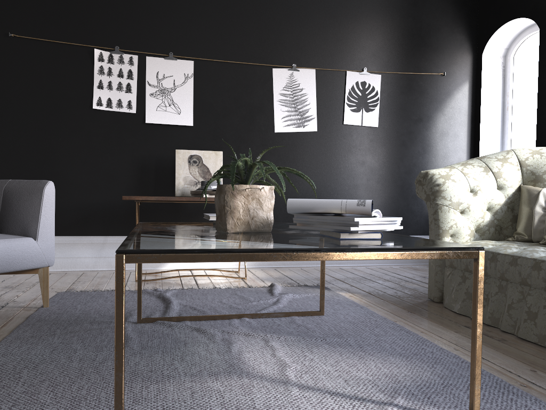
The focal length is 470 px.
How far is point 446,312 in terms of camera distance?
3.03 metres

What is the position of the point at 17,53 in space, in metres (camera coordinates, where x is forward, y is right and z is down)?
(4.32, -2.33, -1.47)

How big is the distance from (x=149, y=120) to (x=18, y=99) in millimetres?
1172

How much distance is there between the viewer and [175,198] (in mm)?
3902

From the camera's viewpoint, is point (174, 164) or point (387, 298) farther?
point (174, 164)

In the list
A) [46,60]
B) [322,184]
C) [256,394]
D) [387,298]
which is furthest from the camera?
[322,184]

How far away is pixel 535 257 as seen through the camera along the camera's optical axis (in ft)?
8.16

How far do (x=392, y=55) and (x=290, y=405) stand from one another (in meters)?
4.50

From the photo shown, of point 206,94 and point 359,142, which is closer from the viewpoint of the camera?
point 206,94

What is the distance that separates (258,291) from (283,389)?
1.85m

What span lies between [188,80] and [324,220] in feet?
11.2

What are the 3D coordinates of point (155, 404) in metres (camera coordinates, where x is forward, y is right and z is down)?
(1.59, -0.39, 0.64)

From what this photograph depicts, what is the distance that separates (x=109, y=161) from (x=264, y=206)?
10.1ft

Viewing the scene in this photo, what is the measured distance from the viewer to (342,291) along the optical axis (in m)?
3.66

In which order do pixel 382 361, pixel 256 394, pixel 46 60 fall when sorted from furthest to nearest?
pixel 46 60 > pixel 382 361 > pixel 256 394

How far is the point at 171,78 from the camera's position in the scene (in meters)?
4.65

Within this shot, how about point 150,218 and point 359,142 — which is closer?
point 150,218

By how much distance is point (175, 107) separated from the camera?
4661mm

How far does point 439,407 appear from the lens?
1605 mm

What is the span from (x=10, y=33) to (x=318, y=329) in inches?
153

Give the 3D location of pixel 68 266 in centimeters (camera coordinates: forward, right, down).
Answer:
(444, -192, 49)

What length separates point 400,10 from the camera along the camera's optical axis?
5202 millimetres

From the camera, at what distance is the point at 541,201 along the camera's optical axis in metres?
3.13
